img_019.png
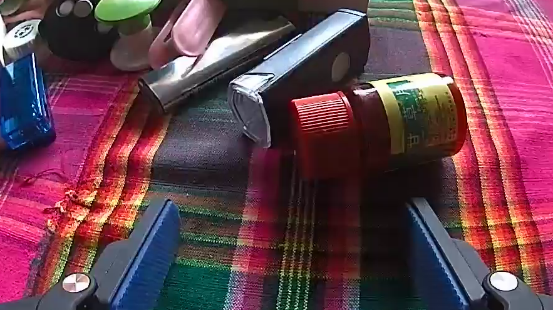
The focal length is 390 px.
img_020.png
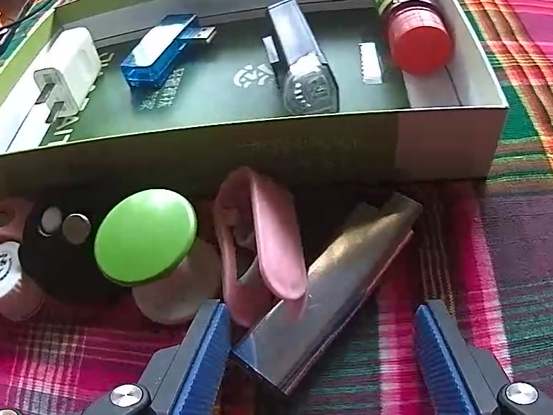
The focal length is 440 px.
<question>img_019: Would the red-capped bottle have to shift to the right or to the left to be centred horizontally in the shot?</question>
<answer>left</answer>
